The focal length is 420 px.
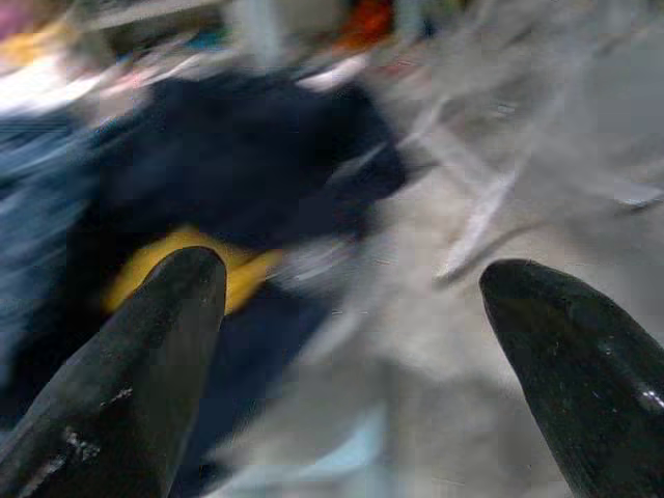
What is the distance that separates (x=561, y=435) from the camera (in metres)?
0.074

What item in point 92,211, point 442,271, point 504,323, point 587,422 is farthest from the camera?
point 442,271

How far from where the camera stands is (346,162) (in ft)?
1.079

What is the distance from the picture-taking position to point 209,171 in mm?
254

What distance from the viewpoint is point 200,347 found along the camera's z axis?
0.085 m

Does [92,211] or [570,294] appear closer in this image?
[570,294]

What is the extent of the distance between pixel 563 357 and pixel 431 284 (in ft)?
3.111

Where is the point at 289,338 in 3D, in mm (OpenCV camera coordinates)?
(-31, 55, 263)

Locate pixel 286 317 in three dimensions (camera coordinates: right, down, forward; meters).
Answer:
(-0.034, 0.043, 0.271)

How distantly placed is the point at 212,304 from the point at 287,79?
0.812 feet

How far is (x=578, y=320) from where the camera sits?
70mm

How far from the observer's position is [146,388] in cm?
6.1

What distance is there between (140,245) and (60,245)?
1.58 inches

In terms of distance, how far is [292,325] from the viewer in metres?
0.268

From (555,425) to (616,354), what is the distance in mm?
21

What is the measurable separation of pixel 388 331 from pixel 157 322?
88.9 cm

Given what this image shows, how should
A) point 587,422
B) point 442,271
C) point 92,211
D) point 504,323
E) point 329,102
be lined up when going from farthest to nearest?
point 442,271
point 329,102
point 92,211
point 504,323
point 587,422

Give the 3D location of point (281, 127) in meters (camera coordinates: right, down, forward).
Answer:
(-0.040, -0.084, 0.287)

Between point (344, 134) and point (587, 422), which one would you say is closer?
point (587, 422)

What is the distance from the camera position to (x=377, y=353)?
900 millimetres

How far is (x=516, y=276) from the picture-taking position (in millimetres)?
89

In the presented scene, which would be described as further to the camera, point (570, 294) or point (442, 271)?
point (442, 271)
